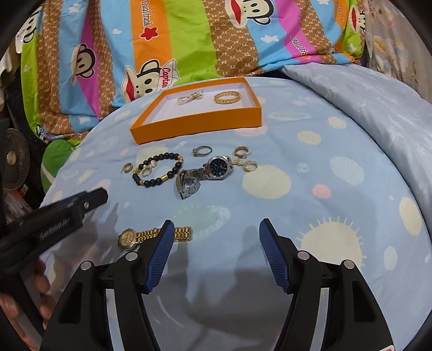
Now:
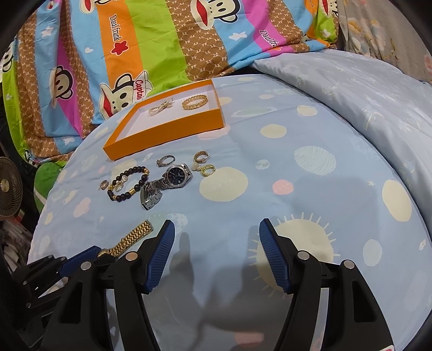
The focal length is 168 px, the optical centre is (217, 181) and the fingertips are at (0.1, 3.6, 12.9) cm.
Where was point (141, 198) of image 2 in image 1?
[177, 185]
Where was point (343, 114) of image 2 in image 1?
[369, 131]
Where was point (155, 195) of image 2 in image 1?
[194, 184]
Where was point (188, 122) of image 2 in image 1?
[224, 115]
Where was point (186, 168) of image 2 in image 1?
[229, 161]
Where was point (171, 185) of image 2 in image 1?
[211, 176]
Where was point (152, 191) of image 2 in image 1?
[189, 179]
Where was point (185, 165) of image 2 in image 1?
[228, 158]
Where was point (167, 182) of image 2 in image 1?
[207, 172]
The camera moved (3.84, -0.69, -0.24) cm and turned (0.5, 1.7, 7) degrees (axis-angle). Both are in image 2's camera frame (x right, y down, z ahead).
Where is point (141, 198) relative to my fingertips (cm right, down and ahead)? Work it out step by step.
Match in image 1: (177, 185)
Lens distortion: too large to triangulate
Estimated depth ≈ 16.9 cm
Right of the camera ≈ -8.3 cm
Down from the camera ≈ 1.8 cm
From the fingertips = (right, down, depth) - fingertips = (-8.3, 1.8, 16.9) - (0.1, 3.6, 12.9) = (-8.4, -1.8, 4.0) cm
Is that point where the fingertips would close? no
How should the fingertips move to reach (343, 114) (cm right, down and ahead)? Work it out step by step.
Match in image 1: (369, 131)
Lens distortion: too large to triangulate
Estimated depth ≈ 19.1 cm
Right of the camera ≈ 19.8 cm
Down from the camera ≈ -10.5 cm
From the fingertips = (right, down, depth) - fingertips = (19.8, -10.5, 19.1) - (0.1, 3.6, 12.9) = (19.7, -14.1, 6.2) cm
Is that point where the fingertips would close? no
